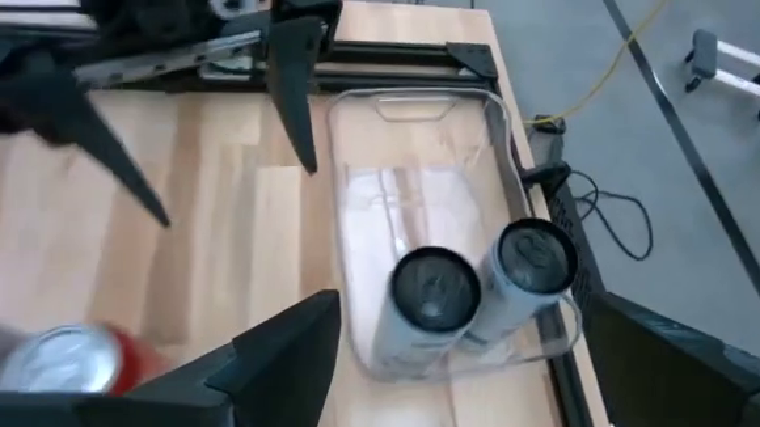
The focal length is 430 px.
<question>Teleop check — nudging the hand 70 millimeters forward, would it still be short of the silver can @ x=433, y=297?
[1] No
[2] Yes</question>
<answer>[2] Yes</answer>
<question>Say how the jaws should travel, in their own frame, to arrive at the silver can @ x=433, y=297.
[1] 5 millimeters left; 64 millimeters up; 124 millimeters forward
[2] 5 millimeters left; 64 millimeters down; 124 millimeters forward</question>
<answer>[2] 5 millimeters left; 64 millimeters down; 124 millimeters forward</answer>
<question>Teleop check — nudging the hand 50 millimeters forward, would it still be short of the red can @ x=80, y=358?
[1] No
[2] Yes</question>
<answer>[2] Yes</answer>
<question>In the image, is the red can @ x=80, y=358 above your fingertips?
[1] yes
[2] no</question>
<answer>[2] no</answer>
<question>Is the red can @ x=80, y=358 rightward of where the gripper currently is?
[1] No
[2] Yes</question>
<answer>[1] No</answer>
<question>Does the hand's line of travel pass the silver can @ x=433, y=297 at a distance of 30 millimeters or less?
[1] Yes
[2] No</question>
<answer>[2] No</answer>
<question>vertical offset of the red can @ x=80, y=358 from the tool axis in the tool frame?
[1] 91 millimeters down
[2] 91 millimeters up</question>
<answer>[1] 91 millimeters down</answer>
